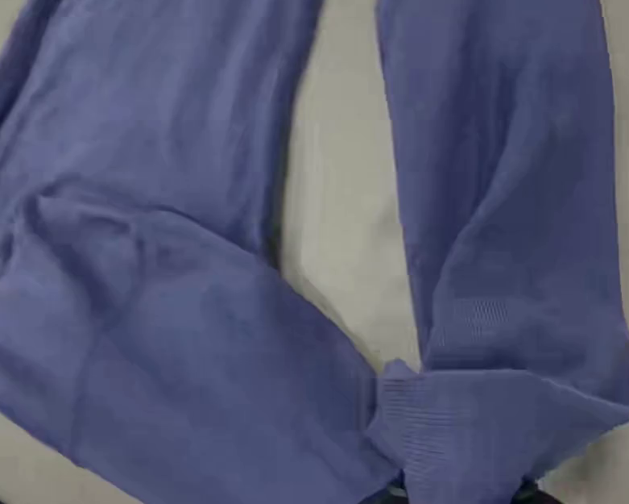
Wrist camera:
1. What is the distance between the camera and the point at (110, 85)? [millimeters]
~256 mm
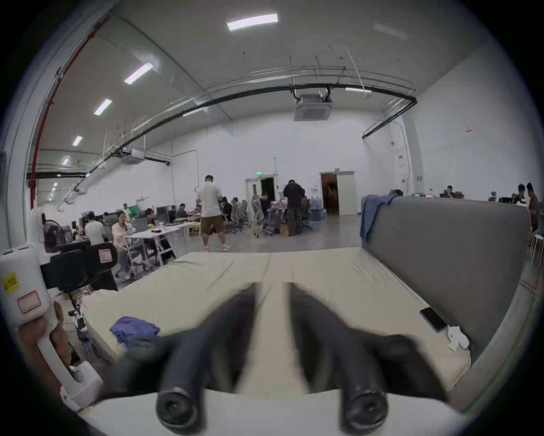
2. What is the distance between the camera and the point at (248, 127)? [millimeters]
~7109 mm
